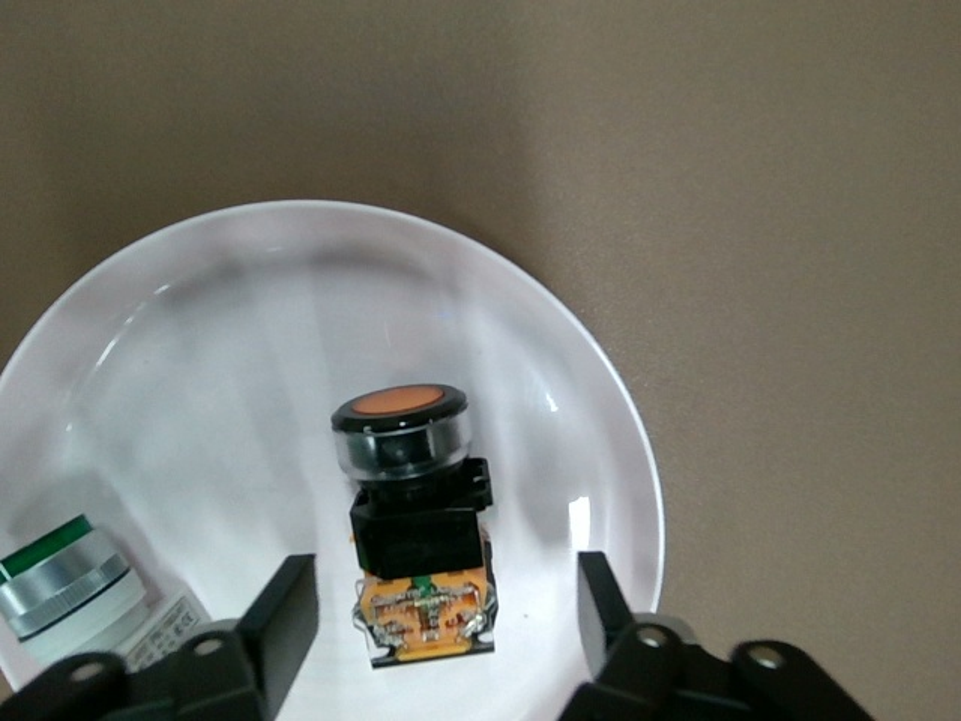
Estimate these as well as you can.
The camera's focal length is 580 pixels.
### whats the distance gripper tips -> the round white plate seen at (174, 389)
about 92 mm

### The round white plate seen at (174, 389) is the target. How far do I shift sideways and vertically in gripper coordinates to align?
left 76 mm and up 52 mm

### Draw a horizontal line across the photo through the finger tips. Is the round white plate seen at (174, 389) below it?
no

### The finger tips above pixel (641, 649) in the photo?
yes

